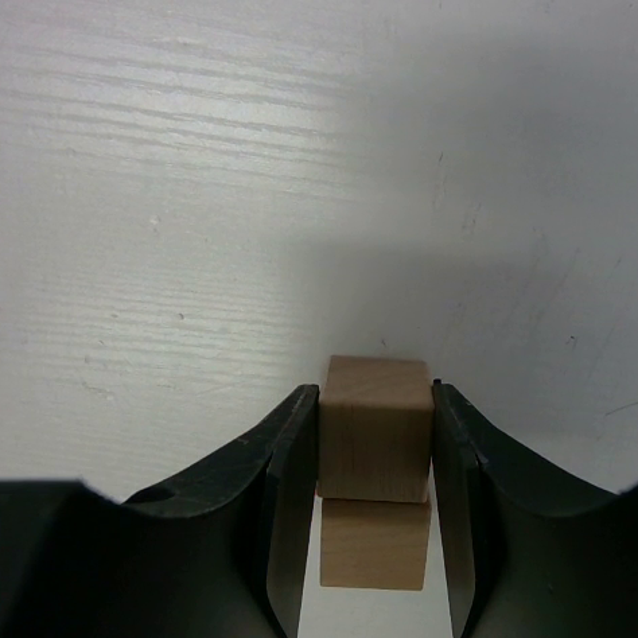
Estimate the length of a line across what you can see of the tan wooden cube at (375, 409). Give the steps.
Actual size ≈ 3.9 cm
Endpoints: (370, 500), (379, 359)
Size in pixels = √((379 - 370)² + (500 - 359)²) = 141 px
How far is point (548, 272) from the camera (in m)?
0.151
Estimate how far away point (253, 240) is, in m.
0.147
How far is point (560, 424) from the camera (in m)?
0.166
